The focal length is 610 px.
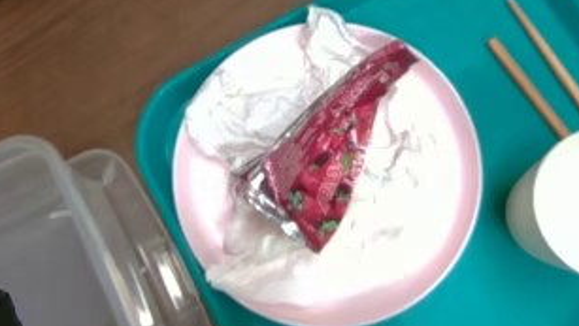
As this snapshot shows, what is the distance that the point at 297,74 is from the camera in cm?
40.1

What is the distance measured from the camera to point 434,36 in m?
0.41

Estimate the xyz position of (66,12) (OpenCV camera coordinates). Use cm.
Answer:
(-15.5, -10.6, 42.7)

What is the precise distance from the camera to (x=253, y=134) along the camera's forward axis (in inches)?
15.61

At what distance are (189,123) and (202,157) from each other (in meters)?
0.02

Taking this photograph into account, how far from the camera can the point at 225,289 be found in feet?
1.20

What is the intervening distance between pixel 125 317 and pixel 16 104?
20.2 cm

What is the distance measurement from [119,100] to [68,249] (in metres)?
0.10

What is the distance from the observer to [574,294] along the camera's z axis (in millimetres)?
375

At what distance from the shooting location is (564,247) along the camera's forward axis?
32.4 centimetres

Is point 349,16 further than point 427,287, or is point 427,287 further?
point 349,16

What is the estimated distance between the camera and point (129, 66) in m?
0.42

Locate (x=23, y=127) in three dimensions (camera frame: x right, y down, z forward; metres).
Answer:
(-0.177, -0.025, 0.415)

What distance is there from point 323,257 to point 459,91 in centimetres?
14.0

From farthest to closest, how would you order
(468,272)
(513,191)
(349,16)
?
(349,16) → (468,272) → (513,191)

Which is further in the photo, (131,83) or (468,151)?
(131,83)

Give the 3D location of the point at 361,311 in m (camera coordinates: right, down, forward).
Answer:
(0.042, 0.086, 0.364)

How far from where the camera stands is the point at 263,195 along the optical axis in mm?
334

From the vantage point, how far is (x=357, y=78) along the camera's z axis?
35.9cm

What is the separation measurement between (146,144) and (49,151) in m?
0.10

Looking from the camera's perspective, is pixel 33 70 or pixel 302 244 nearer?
pixel 302 244

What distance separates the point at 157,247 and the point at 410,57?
0.20 meters

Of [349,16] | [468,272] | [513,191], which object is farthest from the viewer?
[349,16]
